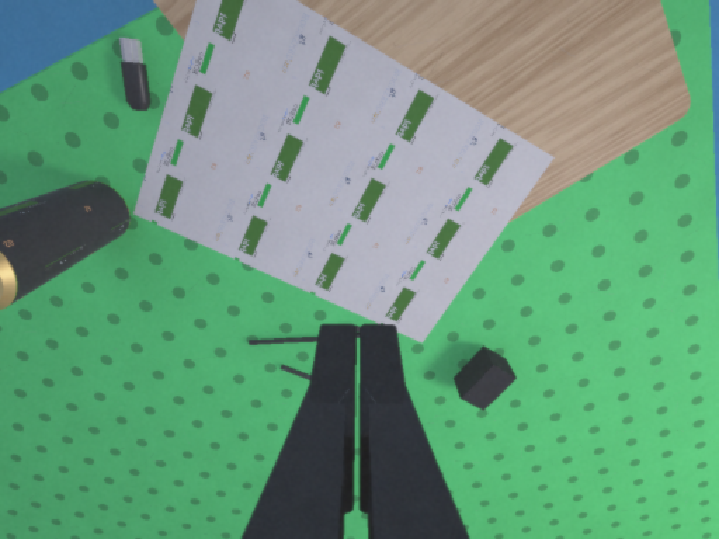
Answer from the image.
What distance separates the plug located at (135, 75) from the can located at (55, 235), in inches? Digits only. Answer: 5.1
Measure the point at (478, 491) to the block located at (483, 378), straight line. [inches] Digits only. Answer: 8.5
How far does the camera sit from the point at (471, 112), in inches? Digits only. Answer: 12.2
